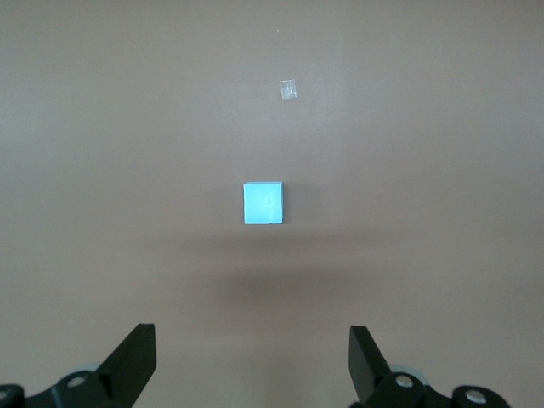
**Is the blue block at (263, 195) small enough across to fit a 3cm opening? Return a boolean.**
False

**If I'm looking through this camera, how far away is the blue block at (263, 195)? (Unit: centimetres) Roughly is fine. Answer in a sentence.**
As far as I can tell, the blue block at (263, 195) is 51cm from the camera.

